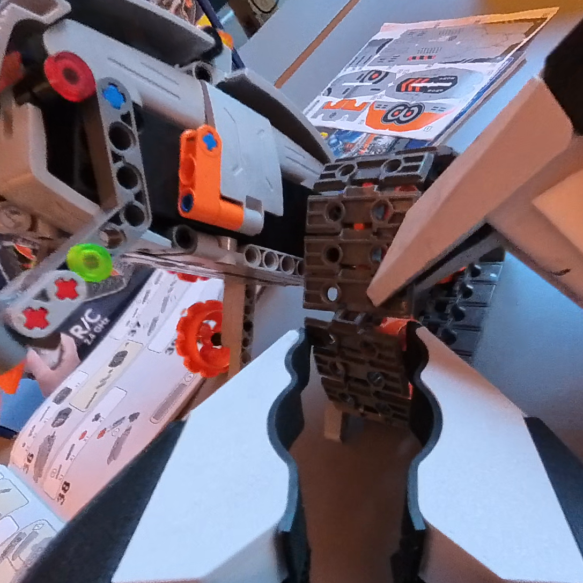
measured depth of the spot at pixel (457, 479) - 7.0 cm
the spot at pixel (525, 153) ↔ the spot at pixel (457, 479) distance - 6.7 cm
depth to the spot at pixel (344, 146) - 33.0 cm
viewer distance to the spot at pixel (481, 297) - 17.5 cm
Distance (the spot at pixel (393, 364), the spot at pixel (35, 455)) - 25.4 cm
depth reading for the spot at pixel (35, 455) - 28.2 cm
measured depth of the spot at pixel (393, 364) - 12.8 cm
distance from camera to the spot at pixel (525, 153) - 8.8 cm
